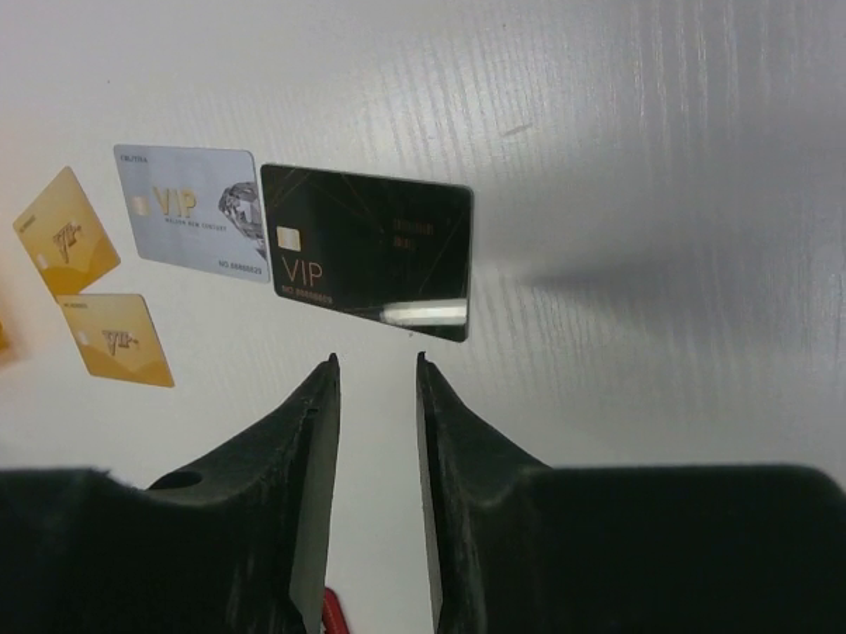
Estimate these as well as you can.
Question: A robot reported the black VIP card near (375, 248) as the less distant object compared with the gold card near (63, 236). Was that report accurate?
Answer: yes

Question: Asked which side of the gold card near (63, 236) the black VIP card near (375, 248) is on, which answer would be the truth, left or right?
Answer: right

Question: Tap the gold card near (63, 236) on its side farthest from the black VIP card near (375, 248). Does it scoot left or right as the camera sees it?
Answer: right

